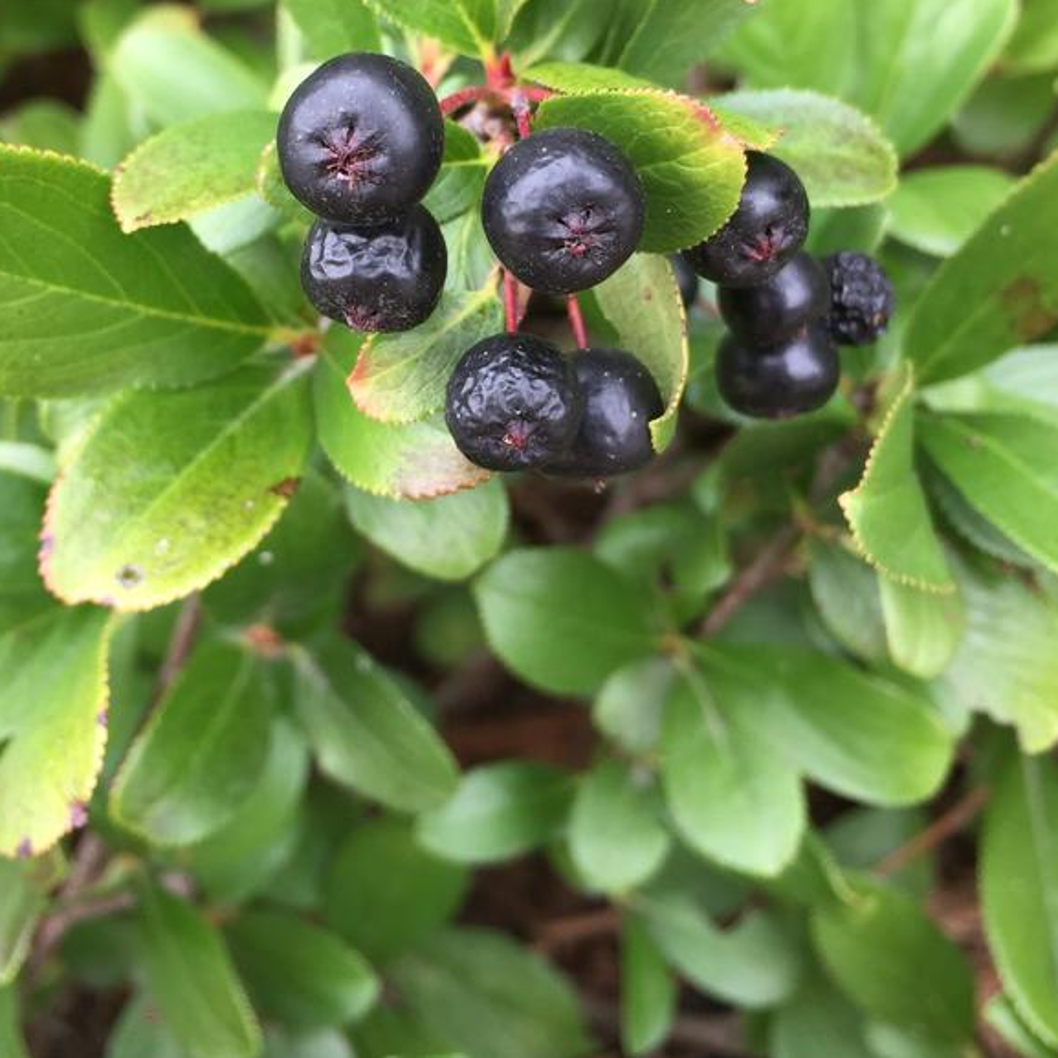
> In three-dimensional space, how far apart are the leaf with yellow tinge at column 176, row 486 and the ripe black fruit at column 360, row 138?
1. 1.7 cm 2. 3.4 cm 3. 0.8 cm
2
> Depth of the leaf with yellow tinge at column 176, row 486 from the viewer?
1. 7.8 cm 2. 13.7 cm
2
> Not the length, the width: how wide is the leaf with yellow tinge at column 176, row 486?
1.3 cm
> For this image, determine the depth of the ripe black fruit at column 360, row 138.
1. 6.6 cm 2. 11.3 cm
2
